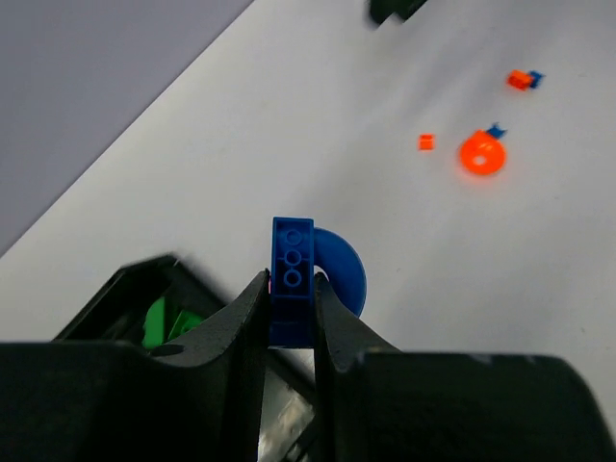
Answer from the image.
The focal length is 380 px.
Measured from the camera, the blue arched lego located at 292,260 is 13.4 cm away.
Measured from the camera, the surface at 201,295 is 38.8 cm away.
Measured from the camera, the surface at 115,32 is 44.3 cm away.
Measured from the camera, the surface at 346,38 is 51.6 cm away.
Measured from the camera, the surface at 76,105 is 45.7 cm away.
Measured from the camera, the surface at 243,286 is 42.5 cm away.
